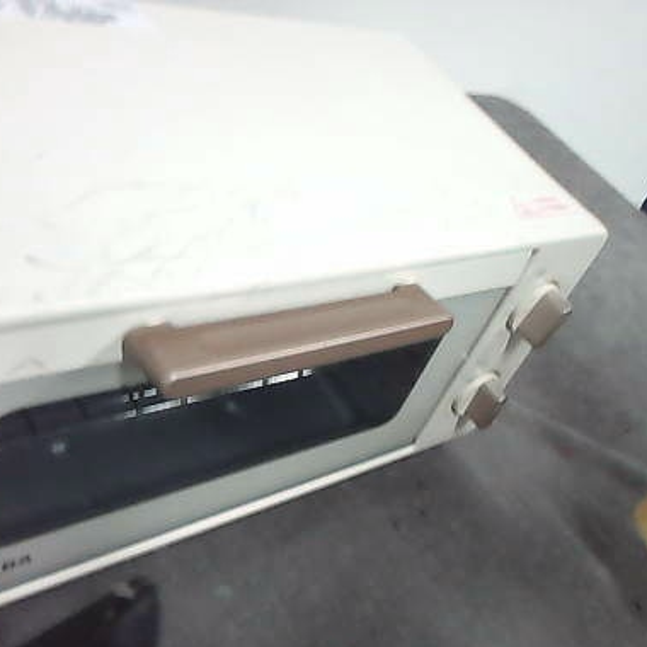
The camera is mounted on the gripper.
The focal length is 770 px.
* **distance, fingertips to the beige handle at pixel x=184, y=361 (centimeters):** 15.7
